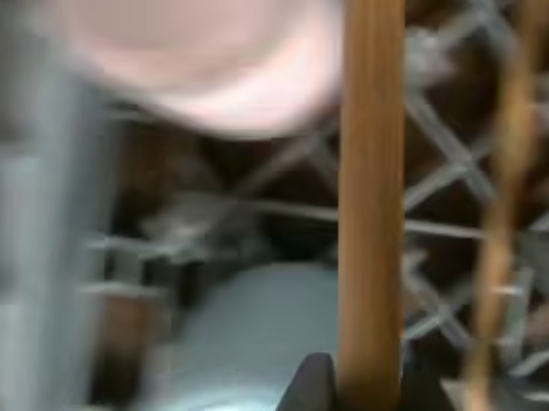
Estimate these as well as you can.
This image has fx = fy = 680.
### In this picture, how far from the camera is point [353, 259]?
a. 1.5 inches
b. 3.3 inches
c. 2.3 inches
b

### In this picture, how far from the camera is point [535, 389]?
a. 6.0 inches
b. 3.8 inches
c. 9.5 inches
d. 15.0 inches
c

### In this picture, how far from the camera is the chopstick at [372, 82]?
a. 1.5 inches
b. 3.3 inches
b

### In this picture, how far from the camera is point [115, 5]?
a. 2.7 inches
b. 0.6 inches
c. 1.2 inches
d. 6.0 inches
d

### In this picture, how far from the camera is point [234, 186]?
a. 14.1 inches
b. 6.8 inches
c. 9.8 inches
c

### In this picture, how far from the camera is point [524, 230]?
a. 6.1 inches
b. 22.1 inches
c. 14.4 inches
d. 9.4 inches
d

